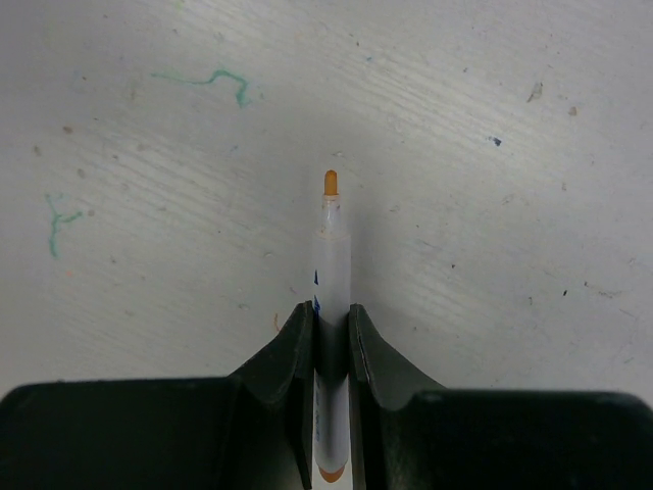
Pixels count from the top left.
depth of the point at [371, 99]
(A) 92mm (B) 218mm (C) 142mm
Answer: (C)
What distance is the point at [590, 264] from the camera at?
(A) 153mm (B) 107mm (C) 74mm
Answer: (A)
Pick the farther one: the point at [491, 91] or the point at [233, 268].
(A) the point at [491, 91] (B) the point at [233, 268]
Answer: (B)
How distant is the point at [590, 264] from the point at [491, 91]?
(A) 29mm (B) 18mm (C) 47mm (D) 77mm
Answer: (D)
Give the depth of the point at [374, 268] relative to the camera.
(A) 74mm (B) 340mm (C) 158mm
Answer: (C)
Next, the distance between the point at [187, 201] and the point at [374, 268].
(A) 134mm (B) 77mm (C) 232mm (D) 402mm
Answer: (B)
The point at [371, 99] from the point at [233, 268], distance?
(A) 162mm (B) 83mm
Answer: (B)
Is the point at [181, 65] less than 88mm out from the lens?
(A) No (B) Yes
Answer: (A)
